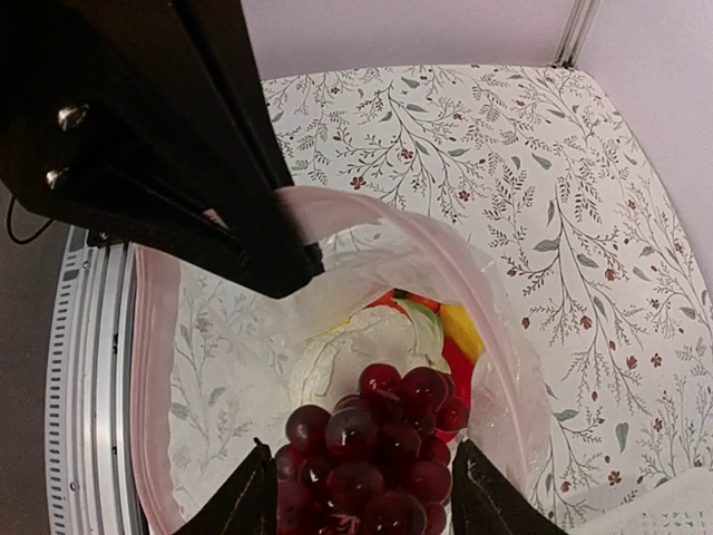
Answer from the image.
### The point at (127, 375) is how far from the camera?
That's 349 mm.

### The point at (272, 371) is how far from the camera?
That's 351 mm.

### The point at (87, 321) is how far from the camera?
That's 376 mm.

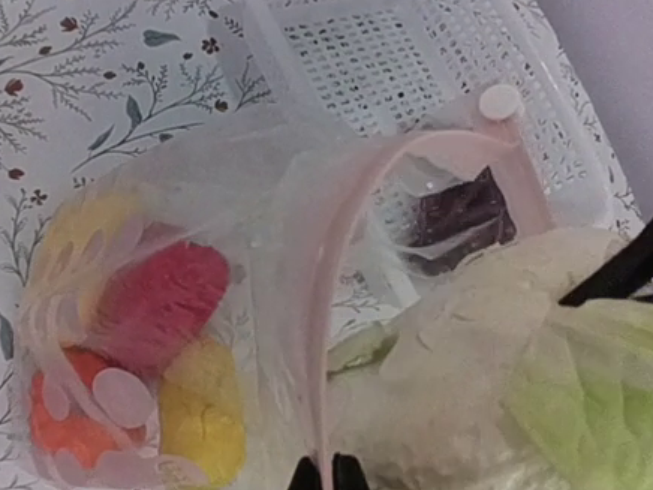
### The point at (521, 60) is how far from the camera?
That's 441 mm.

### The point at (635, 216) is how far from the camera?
That's 607 mm.

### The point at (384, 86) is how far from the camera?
That's 475 mm.

